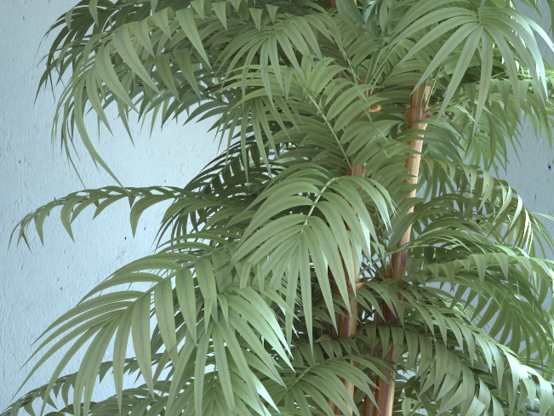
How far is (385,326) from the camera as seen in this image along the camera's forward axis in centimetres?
101

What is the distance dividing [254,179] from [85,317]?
19.0 inches

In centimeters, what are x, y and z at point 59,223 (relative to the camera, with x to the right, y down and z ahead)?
(-55, 4, 192)

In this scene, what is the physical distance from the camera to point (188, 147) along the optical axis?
2.14 meters

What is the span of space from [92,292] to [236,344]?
0.17 m

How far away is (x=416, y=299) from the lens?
1006 mm

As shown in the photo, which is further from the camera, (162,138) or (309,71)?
(162,138)

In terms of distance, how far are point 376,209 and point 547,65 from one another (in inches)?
18.7

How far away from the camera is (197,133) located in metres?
2.16

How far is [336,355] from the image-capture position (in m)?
0.97

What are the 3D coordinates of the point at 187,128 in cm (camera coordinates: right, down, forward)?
(-25, -22, 214)

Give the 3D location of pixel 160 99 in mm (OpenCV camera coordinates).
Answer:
(-185, -171, 1210)

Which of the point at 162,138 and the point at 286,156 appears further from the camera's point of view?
the point at 162,138

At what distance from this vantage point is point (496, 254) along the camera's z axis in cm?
94

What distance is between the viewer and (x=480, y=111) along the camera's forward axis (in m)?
0.70

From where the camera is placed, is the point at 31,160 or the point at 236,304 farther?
the point at 31,160

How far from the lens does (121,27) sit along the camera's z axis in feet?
2.61

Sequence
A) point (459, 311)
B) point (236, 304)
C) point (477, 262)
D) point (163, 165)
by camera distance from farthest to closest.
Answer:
1. point (163, 165)
2. point (459, 311)
3. point (477, 262)
4. point (236, 304)

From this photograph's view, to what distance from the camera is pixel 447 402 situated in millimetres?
880

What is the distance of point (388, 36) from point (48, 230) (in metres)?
1.19

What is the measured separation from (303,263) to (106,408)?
0.31 meters

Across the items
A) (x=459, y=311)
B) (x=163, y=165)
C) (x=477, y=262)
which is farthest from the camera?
(x=163, y=165)

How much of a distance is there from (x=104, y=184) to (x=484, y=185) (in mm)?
1154
